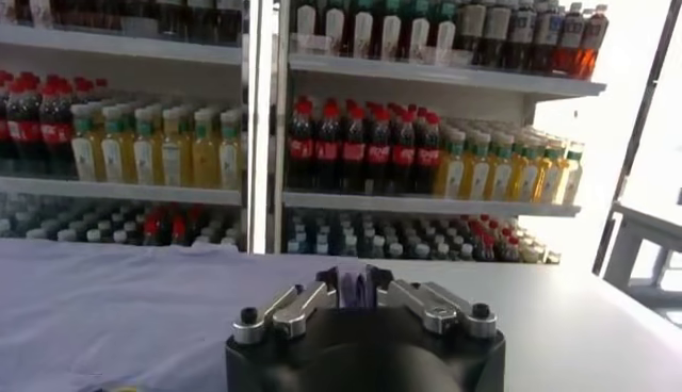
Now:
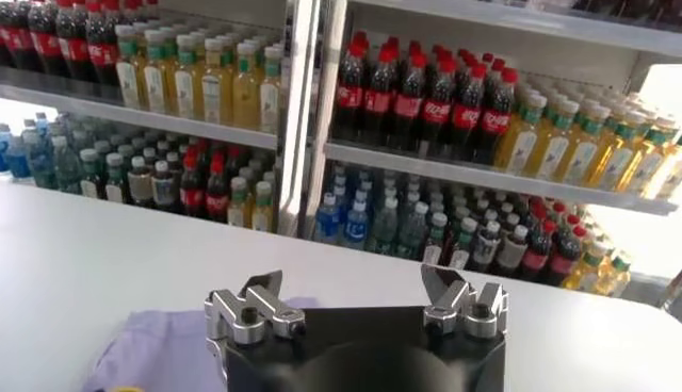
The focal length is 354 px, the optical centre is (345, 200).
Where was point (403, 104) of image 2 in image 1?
[349, 150]
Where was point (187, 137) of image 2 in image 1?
[143, 208]
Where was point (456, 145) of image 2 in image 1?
[398, 180]
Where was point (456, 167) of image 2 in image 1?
[402, 199]
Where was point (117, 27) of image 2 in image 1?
[73, 106]
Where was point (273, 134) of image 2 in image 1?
[235, 190]
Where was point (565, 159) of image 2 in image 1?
[489, 180]
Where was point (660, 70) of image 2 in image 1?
[543, 106]
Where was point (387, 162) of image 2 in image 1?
[340, 203]
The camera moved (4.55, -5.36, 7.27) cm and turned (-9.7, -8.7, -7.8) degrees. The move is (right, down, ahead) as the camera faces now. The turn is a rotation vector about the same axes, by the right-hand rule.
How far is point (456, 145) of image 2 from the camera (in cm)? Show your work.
Match in image 1: (398, 180)
Lens distortion: small
Corrected for the turn = (398, 180) rotated by (9.7, 8.7, 7.8) degrees = (463, 129)
Shift in y = 129 - 145 = -16 px
Pixels from centre = 129 - 200 = -71 px
Depth = (focal length · move down - pixels from centre · move ahead) / shift = (354 · (-5.36) - (-71) · 7.27) / (-16) = (-1897.44 - (-516.17)) / (-16) = -1381.27 / (-16) = 86.3 cm
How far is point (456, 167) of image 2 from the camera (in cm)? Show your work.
Match in image 1: (402, 199)
Lens distortion: small
Corrected for the turn = (402, 199) rotated by (9.7, 8.7, 7.8) degrees = (464, 149)
Shift in y = 149 - 167 = -18 px
Pixels from centre = 149 - 200 = -51 px
Depth = (focal length · move down - pixels from centre · move ahead) / shift = (354 · (-5.36) - (-51) · 7.27) / (-18) = (-1897.44 - (-370.77)) / (-18) = -1526.67 / (-18) = 84.8 cm
